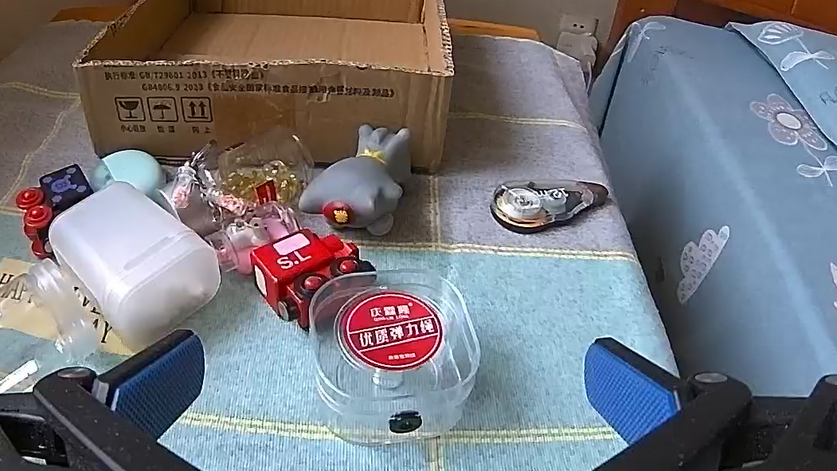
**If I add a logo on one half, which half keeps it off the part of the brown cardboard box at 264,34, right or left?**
right

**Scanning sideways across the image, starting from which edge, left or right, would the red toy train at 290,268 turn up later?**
right

